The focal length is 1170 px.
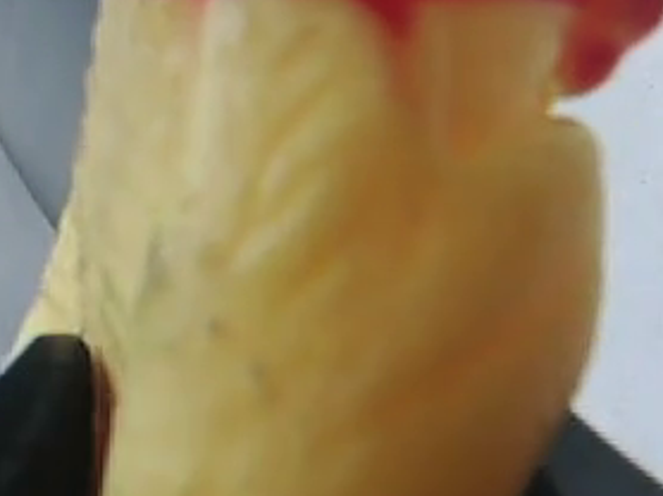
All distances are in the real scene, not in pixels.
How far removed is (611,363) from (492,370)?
31.8 centimetres

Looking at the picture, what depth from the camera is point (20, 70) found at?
799mm

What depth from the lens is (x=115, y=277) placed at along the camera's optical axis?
0.302 ft

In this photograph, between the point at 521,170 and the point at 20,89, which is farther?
the point at 20,89

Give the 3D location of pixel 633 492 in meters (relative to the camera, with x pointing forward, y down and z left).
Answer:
(0.088, 0.017, -0.021)

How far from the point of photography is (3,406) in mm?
96

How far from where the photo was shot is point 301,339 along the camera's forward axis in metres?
0.083

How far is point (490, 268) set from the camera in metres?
0.085

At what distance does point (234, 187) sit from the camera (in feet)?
0.272

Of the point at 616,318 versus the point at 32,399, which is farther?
the point at 616,318

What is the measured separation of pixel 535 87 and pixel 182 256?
0.030 meters

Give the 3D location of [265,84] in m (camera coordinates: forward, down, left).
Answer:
(0.082, -0.012, 0.005)

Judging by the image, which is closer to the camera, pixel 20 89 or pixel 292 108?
pixel 292 108

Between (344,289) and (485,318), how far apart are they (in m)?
0.011

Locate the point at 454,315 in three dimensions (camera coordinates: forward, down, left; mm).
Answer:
(85, 5, -9)

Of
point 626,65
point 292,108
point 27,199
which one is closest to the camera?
point 292,108

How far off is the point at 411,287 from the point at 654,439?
0.319 m

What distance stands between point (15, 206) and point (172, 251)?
2.396ft

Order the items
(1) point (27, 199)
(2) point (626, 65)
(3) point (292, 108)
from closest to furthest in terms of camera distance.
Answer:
1. (3) point (292, 108)
2. (2) point (626, 65)
3. (1) point (27, 199)

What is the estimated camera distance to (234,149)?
8.3 cm

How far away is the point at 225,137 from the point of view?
8.3cm

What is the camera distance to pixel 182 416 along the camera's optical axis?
86mm
